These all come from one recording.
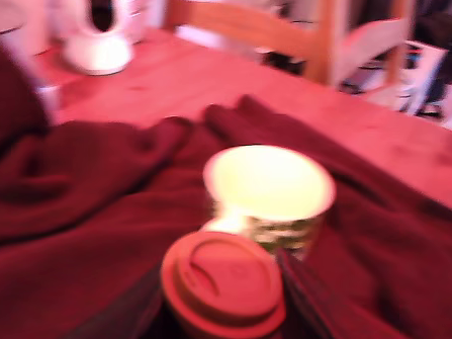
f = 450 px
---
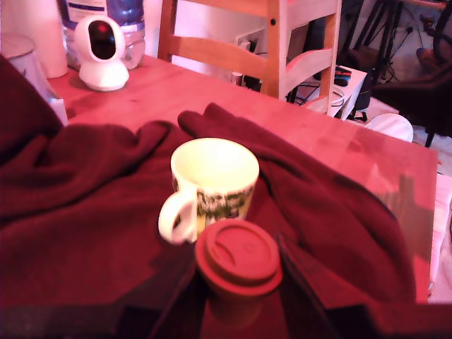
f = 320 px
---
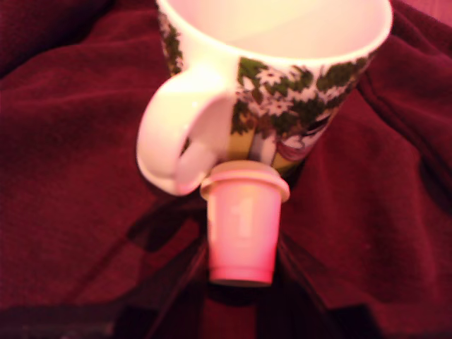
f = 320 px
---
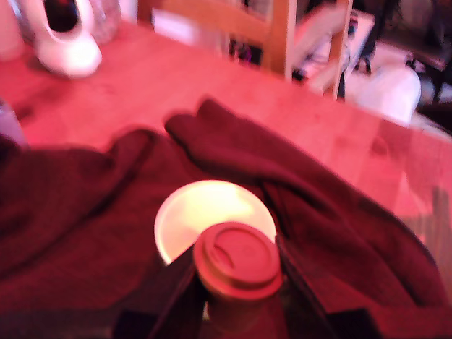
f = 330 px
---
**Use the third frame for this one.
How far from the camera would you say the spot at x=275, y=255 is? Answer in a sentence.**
The z-distance from the camera to the spot at x=275, y=255 is 0.118 metres.

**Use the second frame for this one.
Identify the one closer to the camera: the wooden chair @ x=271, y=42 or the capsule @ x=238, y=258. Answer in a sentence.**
Measured from the camera, the closer of the wooden chair @ x=271, y=42 and the capsule @ x=238, y=258 is the capsule.

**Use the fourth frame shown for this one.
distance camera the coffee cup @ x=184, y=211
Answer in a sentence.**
The camera is separated from the coffee cup @ x=184, y=211 by 0.247 metres.

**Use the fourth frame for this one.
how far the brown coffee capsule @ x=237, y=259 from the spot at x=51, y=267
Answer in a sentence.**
The vector from the brown coffee capsule @ x=237, y=259 to the spot at x=51, y=267 has a length of 0.213 metres.

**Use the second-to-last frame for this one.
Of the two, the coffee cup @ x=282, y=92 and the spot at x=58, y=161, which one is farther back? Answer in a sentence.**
Of the coffee cup @ x=282, y=92 and the spot at x=58, y=161, the more remote from the camera is the spot at x=58, y=161.

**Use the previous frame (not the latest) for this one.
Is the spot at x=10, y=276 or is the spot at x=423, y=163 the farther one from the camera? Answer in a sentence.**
From the camera's viewpoint, the farther of the spot at x=10, y=276 and the spot at x=423, y=163 is the spot at x=423, y=163.

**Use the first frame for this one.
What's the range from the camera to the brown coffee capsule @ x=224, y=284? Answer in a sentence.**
In camera coordinates, the brown coffee capsule @ x=224, y=284 has a depth of 0.098 metres.

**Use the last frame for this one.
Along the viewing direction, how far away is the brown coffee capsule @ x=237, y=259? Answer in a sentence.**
The distance from the camera to the brown coffee capsule @ x=237, y=259 is 0.098 metres.

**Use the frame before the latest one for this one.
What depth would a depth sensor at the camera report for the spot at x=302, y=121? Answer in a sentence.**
Measured from the camera, the spot at x=302, y=121 is 0.114 metres away.

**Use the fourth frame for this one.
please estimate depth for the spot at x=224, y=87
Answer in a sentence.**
Seen from the camera, the spot at x=224, y=87 lies at a depth of 0.500 metres.

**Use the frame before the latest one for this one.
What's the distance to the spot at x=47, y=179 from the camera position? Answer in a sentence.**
The spot at x=47, y=179 sits 0.142 metres from the camera.

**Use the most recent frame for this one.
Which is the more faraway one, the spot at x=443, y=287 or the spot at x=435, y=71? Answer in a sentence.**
Between the spot at x=443, y=287 and the spot at x=435, y=71, the object deeper in the scene is the spot at x=435, y=71.

